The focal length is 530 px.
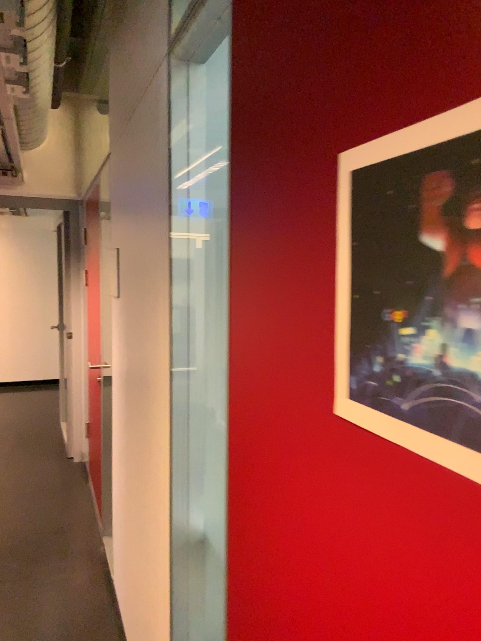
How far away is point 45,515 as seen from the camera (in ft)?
11.6

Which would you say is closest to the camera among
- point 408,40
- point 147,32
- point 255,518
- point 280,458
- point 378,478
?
point 408,40

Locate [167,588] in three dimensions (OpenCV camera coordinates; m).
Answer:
(-0.19, 0.74, 1.43)

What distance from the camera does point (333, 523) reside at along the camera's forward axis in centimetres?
60

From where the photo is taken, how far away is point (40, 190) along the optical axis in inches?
163

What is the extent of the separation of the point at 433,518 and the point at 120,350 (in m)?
1.55

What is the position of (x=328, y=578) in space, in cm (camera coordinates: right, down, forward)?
(10, 30, 61)

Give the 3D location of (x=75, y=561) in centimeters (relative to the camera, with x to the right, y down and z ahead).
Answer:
(-91, 137, 294)

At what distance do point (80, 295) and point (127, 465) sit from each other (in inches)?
101

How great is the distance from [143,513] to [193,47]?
1531 mm

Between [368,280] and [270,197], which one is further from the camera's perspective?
[270,197]

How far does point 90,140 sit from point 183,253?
10.8ft

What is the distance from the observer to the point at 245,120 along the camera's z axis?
820 millimetres

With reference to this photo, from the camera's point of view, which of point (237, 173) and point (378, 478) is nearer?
point (378, 478)

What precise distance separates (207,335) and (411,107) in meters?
0.95

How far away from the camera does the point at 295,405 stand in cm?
68

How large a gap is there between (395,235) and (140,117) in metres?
1.51

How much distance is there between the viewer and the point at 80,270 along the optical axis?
4203 mm

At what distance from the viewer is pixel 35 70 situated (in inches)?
86.1

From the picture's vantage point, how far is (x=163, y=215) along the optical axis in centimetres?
160

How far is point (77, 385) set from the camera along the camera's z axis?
4.27 meters

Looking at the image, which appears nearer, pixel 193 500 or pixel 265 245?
pixel 265 245

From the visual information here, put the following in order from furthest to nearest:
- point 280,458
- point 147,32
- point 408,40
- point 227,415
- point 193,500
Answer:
point 147,32
point 193,500
point 227,415
point 280,458
point 408,40
